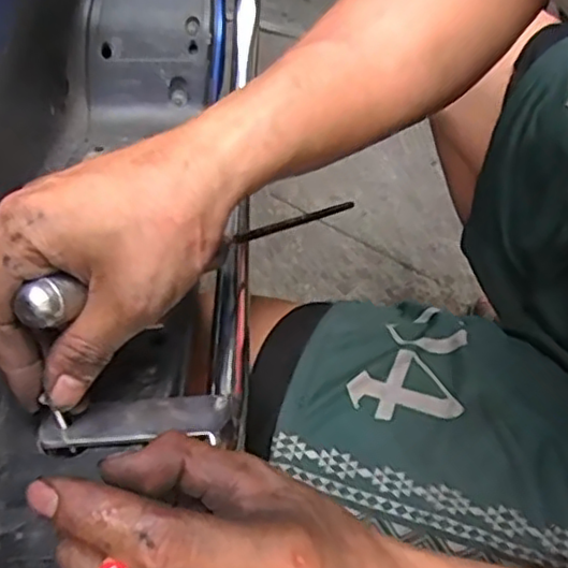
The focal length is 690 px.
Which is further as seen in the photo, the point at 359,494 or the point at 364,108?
the point at 359,494

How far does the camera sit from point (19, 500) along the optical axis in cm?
27.9

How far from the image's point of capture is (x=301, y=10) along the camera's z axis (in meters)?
1.856

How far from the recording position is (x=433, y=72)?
349mm

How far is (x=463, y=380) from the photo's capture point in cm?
38.8

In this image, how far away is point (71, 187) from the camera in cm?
27.5

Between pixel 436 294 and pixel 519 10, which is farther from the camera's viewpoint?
pixel 436 294

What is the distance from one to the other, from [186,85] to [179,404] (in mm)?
363

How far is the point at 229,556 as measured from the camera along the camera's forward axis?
20.5 centimetres

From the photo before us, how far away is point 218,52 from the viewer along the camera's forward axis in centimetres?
60.3

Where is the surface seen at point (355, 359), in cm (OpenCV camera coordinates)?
(4.3, 4.5, 40.5)

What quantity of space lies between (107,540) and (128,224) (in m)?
0.122

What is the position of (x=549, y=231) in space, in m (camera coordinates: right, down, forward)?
(0.211, -0.042, 0.548)

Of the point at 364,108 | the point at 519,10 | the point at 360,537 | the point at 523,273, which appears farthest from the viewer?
the point at 523,273

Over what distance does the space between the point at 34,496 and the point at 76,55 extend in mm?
459

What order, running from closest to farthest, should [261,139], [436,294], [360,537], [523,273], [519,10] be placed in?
[360,537], [261,139], [519,10], [523,273], [436,294]

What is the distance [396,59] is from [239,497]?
0.218m

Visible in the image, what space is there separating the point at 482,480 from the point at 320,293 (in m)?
0.650

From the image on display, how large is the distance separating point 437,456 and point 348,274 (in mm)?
662

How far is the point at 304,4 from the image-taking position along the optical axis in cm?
187.5

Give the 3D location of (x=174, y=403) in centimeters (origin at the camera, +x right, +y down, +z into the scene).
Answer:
(-5.1, 5.6, 32.0)

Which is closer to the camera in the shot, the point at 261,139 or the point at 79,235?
the point at 79,235

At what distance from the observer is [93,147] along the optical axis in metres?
0.579
